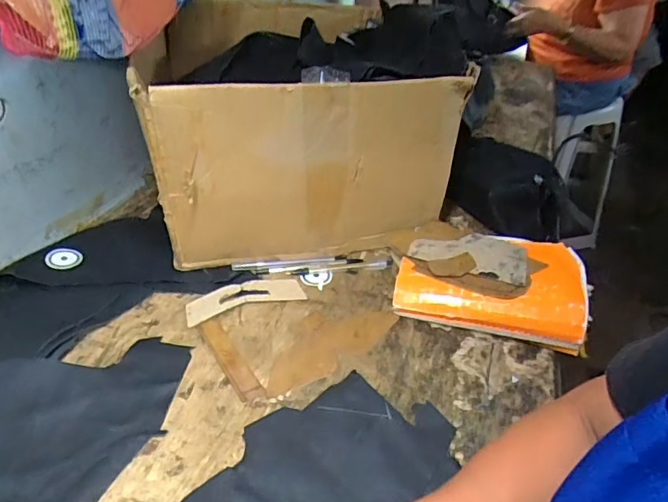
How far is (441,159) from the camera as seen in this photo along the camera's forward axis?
0.58 m

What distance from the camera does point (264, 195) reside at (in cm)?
54.8

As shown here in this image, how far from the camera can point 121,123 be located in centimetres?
70.5

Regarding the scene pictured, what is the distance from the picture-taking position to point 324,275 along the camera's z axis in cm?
60.9

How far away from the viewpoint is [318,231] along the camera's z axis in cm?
60.4

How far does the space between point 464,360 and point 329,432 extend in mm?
167

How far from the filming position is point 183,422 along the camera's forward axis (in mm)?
444

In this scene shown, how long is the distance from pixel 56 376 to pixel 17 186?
25.4cm

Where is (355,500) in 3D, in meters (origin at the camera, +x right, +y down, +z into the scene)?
(0.017, 0.197, 0.383)

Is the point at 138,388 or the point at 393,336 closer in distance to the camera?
the point at 138,388

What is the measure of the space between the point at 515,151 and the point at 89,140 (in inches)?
23.79

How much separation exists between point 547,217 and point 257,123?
409 millimetres

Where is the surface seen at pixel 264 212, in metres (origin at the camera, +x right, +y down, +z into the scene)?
(-0.082, -0.045, 0.567)

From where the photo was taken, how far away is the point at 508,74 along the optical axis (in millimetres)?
1145

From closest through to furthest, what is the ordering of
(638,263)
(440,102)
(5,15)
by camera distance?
(5,15) → (440,102) → (638,263)

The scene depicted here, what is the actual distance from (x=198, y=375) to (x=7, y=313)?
239 millimetres

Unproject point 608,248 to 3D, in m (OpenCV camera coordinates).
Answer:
(0.986, -0.010, 1.742)

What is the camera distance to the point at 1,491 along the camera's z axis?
0.38m

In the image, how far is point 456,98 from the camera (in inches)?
21.03

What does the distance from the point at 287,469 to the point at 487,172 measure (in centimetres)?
48.8

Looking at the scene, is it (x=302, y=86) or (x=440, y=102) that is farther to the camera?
(x=440, y=102)

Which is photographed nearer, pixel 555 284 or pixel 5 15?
pixel 5 15

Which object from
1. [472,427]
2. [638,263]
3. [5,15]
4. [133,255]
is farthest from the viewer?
[638,263]
